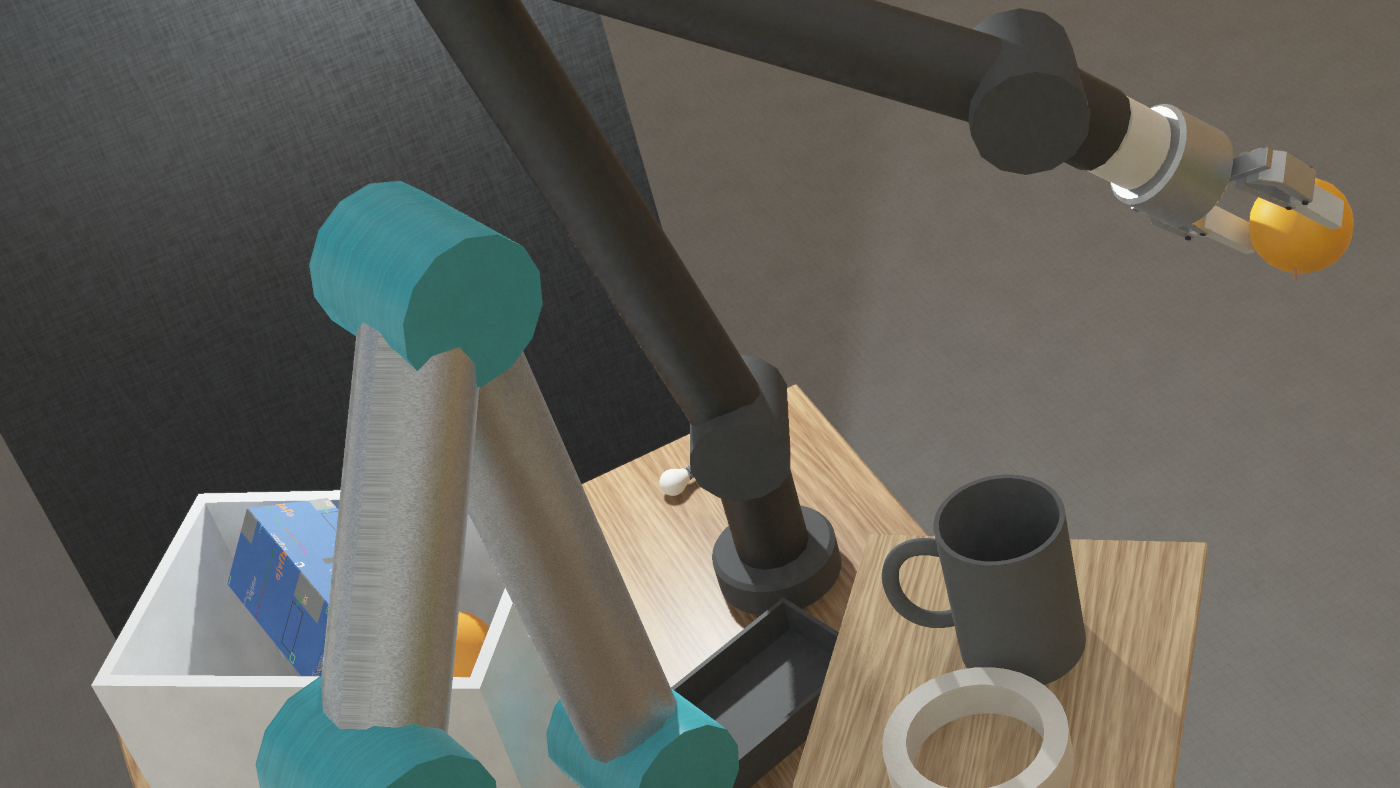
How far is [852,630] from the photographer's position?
130.6 centimetres

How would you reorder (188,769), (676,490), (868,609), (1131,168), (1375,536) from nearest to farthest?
(868,609) → (1131,168) → (188,769) → (676,490) → (1375,536)

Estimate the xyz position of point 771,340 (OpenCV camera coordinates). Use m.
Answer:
(0.111, -0.083, 3.374)

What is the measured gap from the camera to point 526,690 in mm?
1525

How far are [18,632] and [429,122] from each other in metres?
1.497

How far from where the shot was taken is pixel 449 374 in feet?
3.797

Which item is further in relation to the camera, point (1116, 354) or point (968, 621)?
point (1116, 354)

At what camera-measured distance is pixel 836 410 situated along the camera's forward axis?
3206mm

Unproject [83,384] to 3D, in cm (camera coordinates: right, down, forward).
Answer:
(-59.6, -0.9, 209.8)

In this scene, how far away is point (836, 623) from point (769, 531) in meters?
0.092

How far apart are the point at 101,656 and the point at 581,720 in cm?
194.0

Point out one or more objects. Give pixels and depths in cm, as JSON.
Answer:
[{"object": "mug", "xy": [1004, 596], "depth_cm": 119.3}]

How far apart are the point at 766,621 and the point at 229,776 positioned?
429 millimetres

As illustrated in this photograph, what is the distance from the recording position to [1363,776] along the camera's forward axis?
248.2 cm

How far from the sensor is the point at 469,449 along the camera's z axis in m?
1.170

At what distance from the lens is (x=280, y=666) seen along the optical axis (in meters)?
1.780

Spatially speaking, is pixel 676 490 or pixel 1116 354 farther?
pixel 1116 354

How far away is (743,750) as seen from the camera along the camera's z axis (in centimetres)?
164.7
